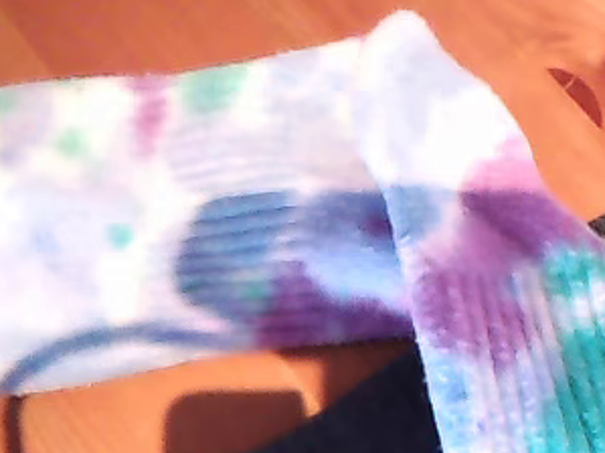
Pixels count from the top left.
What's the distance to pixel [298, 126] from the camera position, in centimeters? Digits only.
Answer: 22
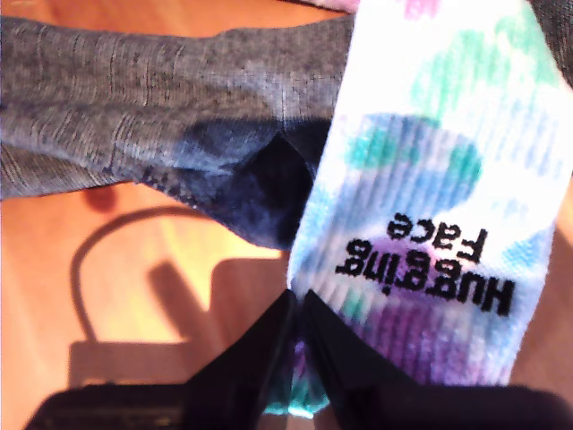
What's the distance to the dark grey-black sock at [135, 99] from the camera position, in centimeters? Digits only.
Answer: 14
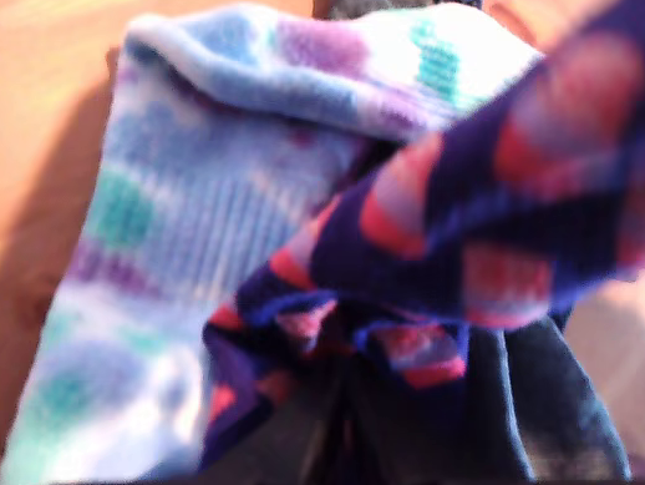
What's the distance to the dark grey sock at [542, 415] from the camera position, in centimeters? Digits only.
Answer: 15
